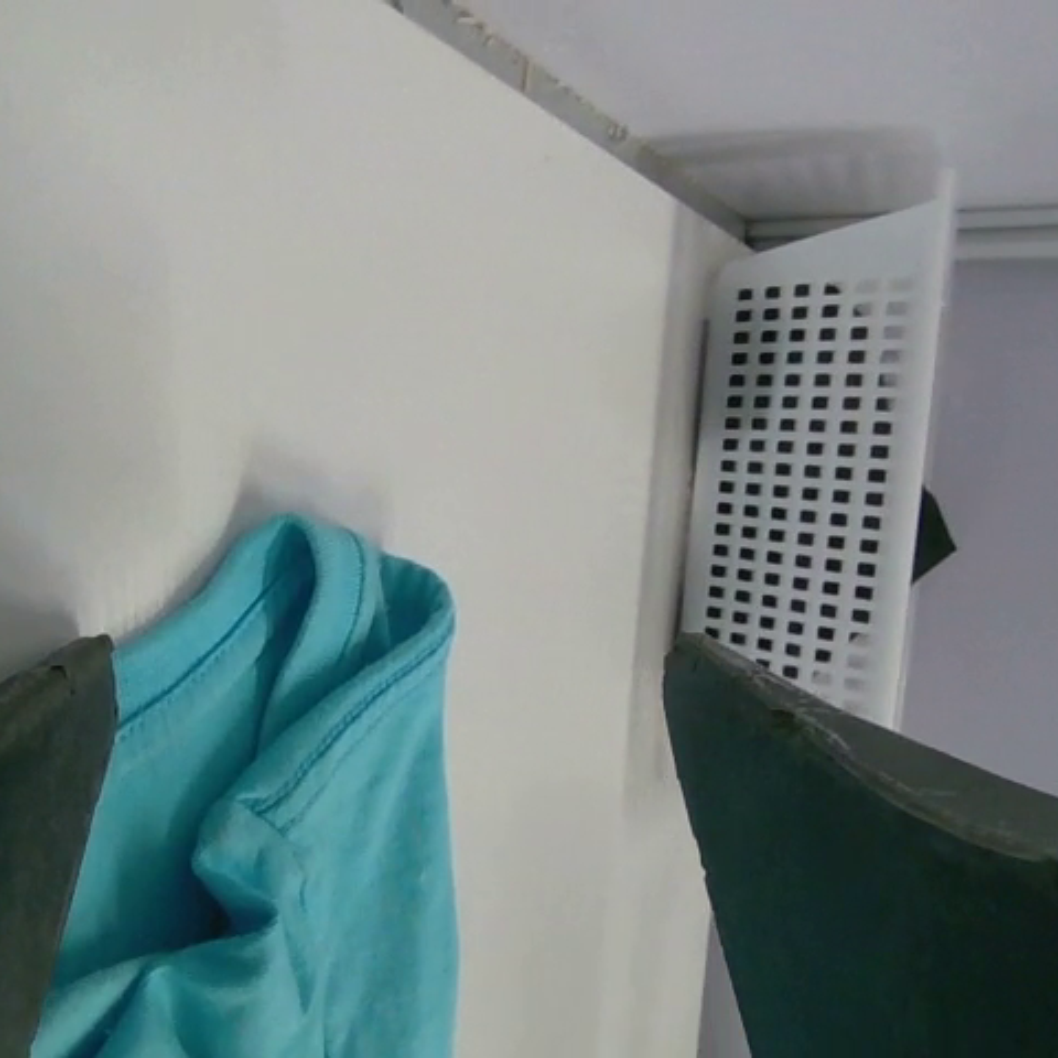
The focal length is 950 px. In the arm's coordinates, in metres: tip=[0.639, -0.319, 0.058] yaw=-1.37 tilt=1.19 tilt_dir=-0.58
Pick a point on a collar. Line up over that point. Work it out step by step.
Collar: pixel (314, 739)
Where the gripper would land: (215, 625)
Error right in the image: about 0.013 m
Error up in the image: about -0.023 m
Image right, in the arm's axes = (cos(yaw), sin(yaw)) = (cos(-1.37), sin(-1.37)) = (0.199, -0.980)
Image up, in the arm's axes = (-sin(yaw), cos(yaw)) = (0.980, 0.199)
Move = error right * image right + error up * image up = 0.013 * (0.199, -0.980) + (-0.023) * (0.980, 0.199) = (-0.020, -0.017) m
Target = tip + move = (0.639, -0.319) + (-0.020, -0.017) = (0.619, -0.336) m
Distance to move = sqrt((-0.020)^2 + (-0.017)^2) = 0.026 m
Lined up already (within 0.02 m)? 0.026 >= 0.02, so no
